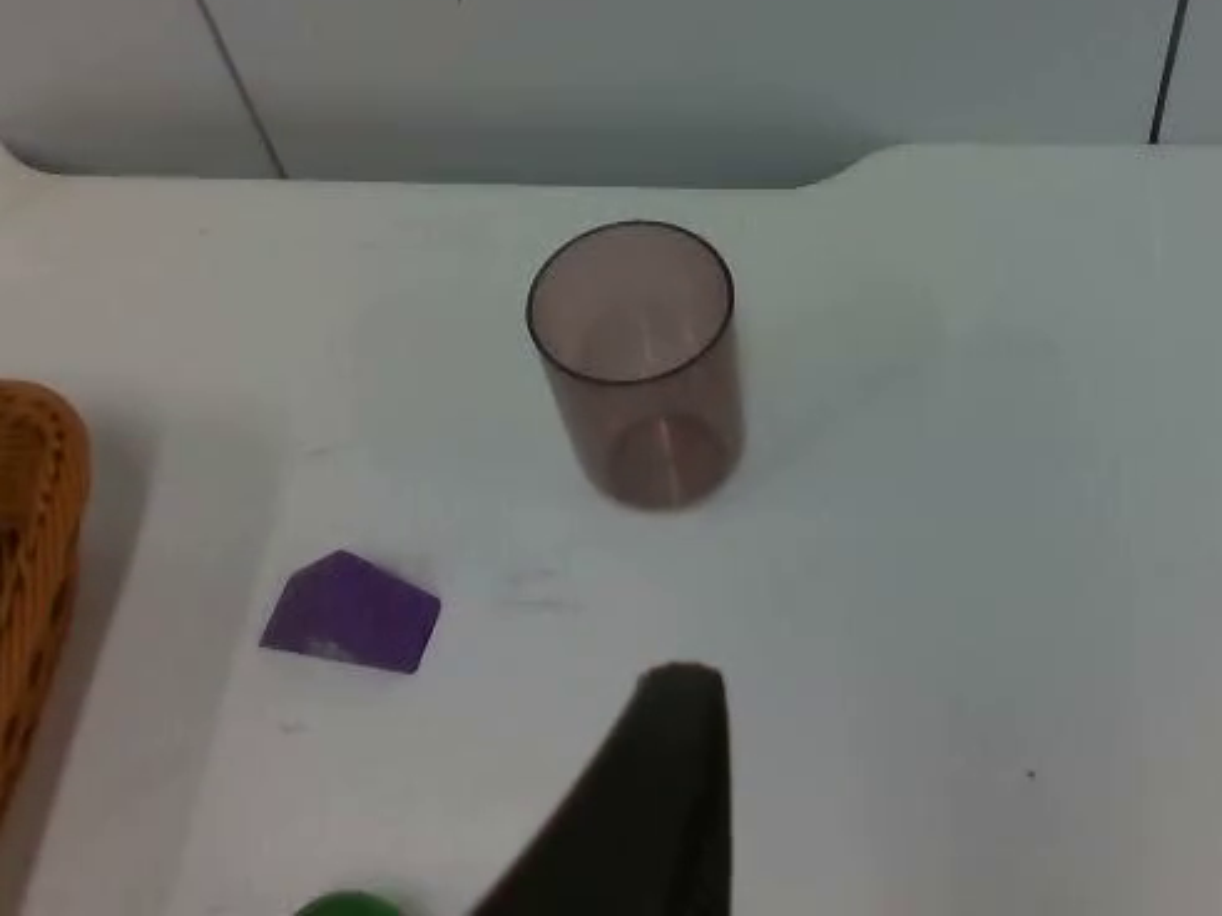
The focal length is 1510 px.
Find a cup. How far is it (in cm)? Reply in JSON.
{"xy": [633, 304], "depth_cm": 54.7}
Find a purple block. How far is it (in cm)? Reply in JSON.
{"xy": [344, 611], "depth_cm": 52.5}
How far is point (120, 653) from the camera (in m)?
0.551
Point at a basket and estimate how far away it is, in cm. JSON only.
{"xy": [41, 429], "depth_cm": 53.1}
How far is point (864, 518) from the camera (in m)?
0.568
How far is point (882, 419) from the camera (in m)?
0.596
